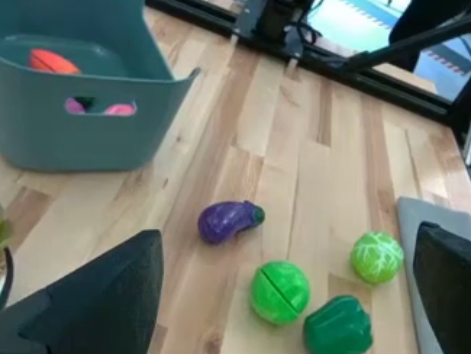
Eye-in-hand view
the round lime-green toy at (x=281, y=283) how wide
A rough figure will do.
5 centimeters
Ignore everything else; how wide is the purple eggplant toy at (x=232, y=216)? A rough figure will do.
3 centimeters
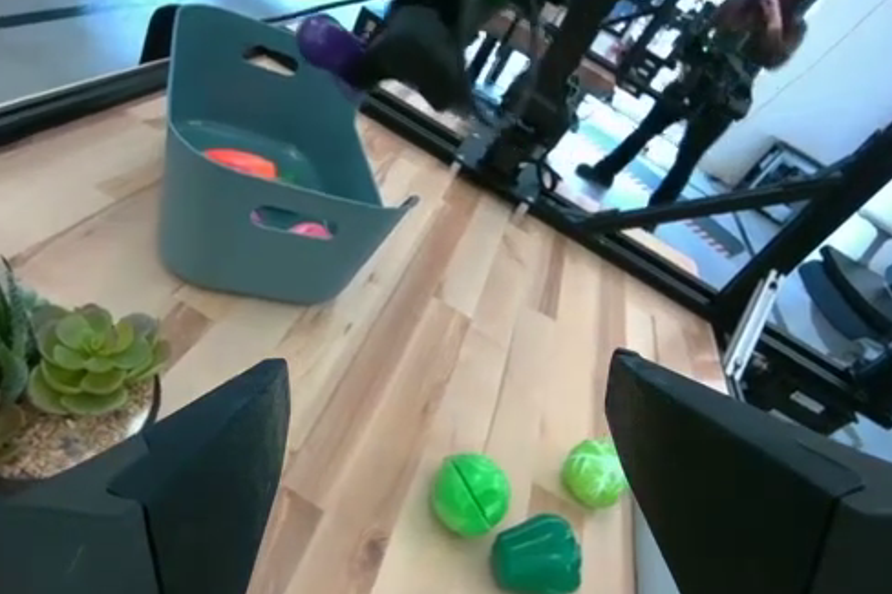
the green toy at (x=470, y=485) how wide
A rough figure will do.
5 centimeters
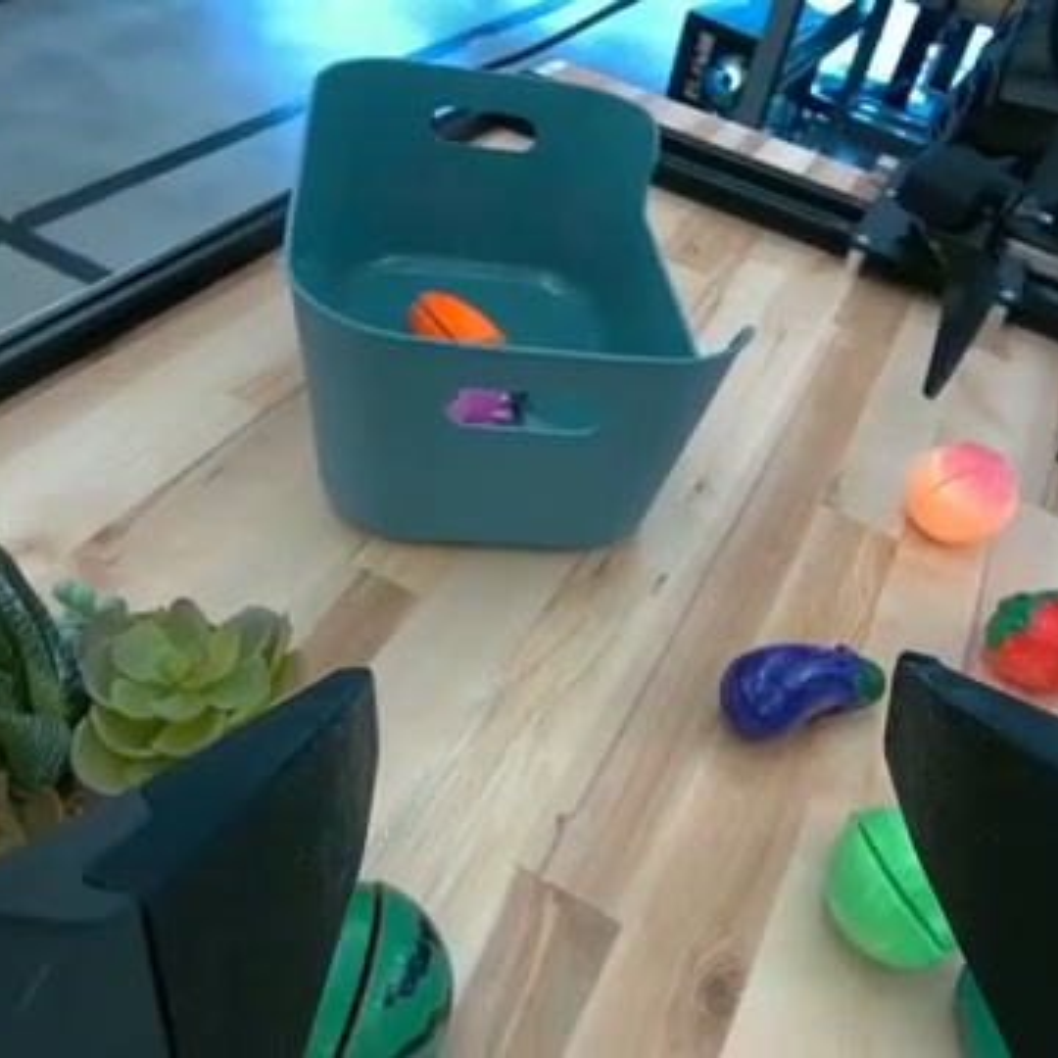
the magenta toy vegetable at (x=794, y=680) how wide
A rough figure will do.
3 centimeters
